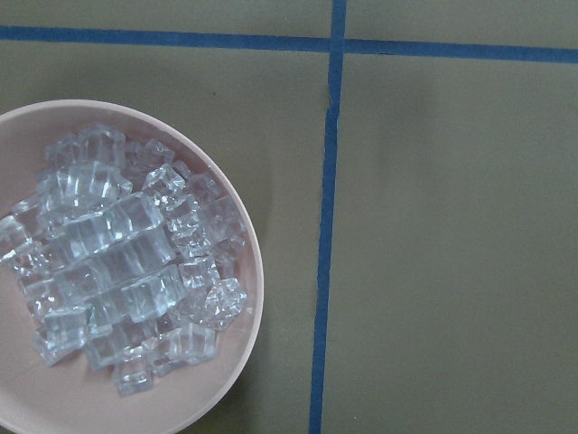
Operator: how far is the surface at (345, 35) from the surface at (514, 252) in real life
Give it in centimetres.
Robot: 21 centimetres
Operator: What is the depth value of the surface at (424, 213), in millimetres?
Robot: 323 millimetres
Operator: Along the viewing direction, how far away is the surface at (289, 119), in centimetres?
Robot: 32 centimetres
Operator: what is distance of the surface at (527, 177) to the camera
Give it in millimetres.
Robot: 319 millimetres
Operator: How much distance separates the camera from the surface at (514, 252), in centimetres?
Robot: 33 centimetres
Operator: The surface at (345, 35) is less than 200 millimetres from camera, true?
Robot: no
